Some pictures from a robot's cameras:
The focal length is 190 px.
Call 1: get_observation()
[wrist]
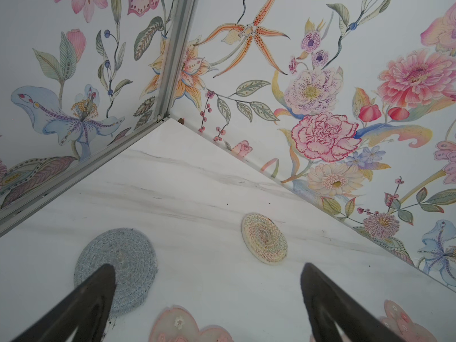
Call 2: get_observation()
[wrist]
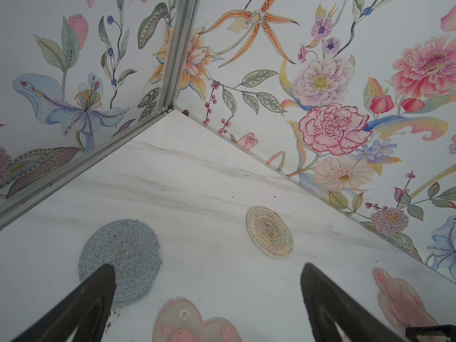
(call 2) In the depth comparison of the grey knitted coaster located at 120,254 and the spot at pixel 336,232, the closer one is the grey knitted coaster located at 120,254.
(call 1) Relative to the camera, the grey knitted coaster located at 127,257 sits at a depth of 27 centimetres.
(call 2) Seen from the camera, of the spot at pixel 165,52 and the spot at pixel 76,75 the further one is the spot at pixel 165,52.
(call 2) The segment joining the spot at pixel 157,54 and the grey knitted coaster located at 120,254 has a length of 43 centimetres.
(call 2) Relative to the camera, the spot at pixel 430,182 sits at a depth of 53 centimetres.
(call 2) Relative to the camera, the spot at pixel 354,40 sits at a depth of 42 centimetres.
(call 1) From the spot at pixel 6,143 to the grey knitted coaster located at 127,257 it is 23 centimetres.
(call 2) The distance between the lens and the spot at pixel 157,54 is 45 centimetres.
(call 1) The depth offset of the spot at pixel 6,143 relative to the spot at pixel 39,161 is -6 centimetres.
